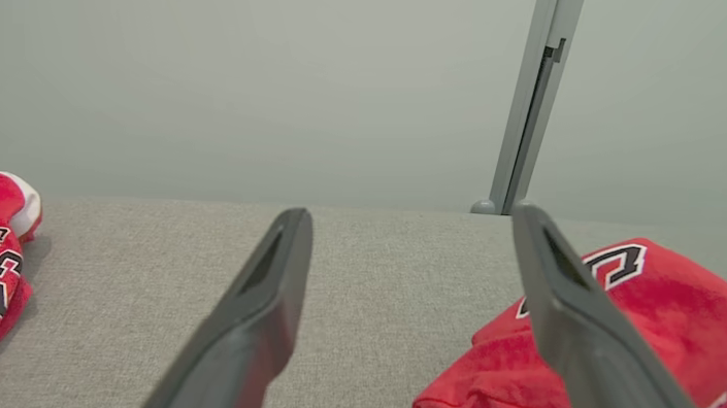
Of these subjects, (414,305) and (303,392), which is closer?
(303,392)

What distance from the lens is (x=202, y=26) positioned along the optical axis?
62.3 centimetres

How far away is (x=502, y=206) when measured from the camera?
794mm

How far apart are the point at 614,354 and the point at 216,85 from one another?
65.5 cm

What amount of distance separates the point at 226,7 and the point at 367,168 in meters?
0.281

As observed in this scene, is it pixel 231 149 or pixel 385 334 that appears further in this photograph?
pixel 231 149

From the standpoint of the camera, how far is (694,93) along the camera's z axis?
70.2cm

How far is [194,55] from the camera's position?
0.640 metres

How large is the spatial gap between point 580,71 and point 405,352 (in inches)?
21.63

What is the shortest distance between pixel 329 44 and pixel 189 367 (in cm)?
61.2

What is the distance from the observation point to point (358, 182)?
2.456 ft

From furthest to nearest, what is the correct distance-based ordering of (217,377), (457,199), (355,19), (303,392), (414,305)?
1. (457,199)
2. (355,19)
3. (414,305)
4. (303,392)
5. (217,377)

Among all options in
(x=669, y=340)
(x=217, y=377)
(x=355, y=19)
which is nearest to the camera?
(x=217, y=377)

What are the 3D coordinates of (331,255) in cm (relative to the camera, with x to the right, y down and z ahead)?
(-2.3, 3.8, 40.0)

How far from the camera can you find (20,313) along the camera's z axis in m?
0.311

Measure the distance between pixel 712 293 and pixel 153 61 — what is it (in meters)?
0.634

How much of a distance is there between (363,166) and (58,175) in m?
0.399

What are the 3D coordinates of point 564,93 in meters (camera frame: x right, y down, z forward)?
(0.293, -0.160, 0.707)

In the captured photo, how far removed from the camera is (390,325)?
1.081 feet

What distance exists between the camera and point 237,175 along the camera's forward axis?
0.729 meters

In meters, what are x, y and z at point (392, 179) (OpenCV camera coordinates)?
(0.043, -0.035, 0.751)

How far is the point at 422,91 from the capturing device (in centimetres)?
68.3

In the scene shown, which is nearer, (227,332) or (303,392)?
(227,332)
